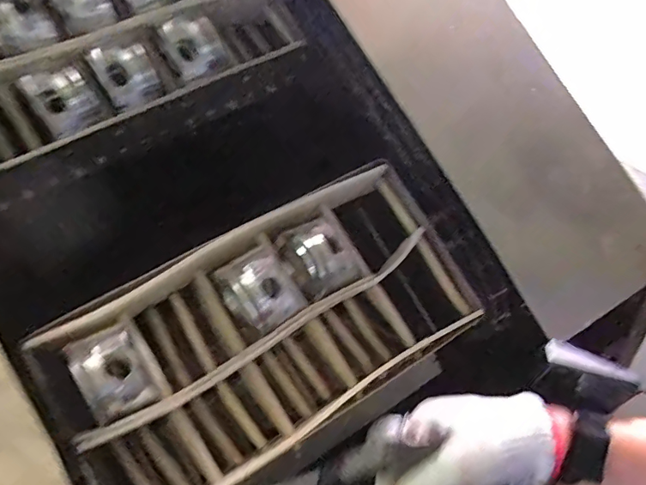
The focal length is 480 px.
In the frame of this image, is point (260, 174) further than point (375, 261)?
Yes

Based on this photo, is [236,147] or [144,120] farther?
[236,147]

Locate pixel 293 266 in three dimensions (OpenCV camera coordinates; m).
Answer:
(-0.032, 0.027, 0.541)

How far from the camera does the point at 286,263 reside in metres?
0.545

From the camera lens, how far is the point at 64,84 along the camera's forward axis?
0.520 m

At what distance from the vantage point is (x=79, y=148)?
1.876 ft

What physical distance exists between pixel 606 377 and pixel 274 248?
349 millimetres

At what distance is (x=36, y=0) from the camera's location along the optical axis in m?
0.581

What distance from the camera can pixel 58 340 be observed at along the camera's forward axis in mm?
481

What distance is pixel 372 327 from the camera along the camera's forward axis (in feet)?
1.825

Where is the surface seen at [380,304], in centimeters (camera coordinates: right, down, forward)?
(6.7, 7.2, 55.2)

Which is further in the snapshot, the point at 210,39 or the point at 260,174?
the point at 260,174

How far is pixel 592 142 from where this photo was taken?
563 millimetres

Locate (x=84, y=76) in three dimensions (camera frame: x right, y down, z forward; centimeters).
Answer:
(-25.0, -17.3, 54.4)

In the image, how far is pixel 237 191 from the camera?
66.8 cm

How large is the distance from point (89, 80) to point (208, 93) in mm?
128

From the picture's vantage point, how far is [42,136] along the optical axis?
561 mm

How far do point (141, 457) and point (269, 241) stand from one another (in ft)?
0.850

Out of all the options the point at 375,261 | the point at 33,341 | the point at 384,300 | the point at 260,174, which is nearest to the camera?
the point at 33,341

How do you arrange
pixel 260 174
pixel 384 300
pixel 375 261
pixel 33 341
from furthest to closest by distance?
1. pixel 260 174
2. pixel 375 261
3. pixel 384 300
4. pixel 33 341

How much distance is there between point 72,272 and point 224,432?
0.263 metres

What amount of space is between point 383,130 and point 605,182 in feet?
0.911

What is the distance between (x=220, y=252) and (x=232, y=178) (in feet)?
0.523
